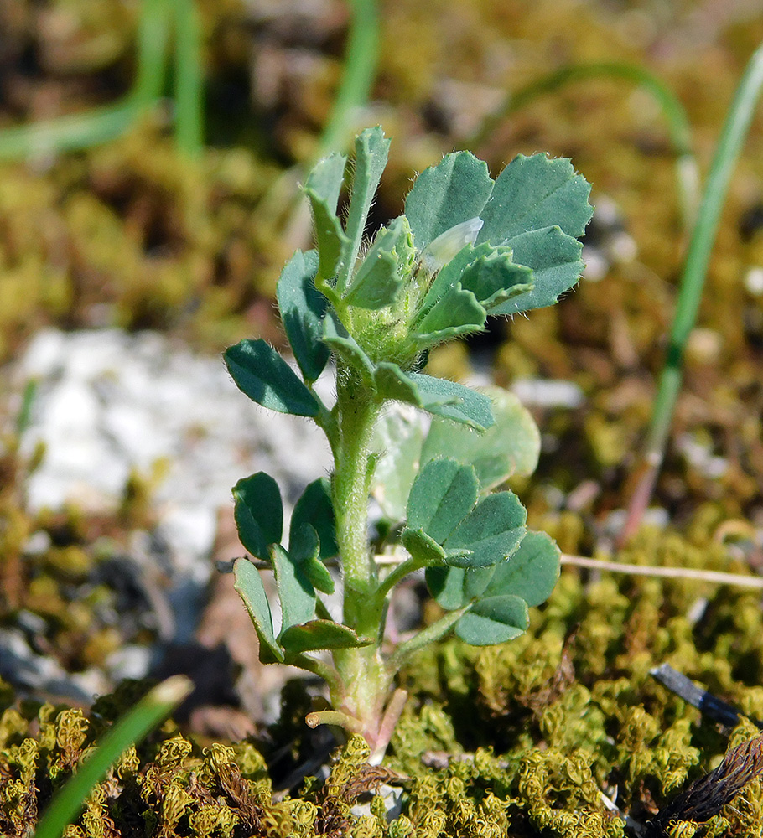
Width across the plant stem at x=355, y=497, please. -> 0.2 cm
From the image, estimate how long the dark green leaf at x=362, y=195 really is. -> 1.0 cm
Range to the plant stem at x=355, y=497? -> 8.5 cm
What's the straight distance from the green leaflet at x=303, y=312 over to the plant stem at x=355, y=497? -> 1.3 cm
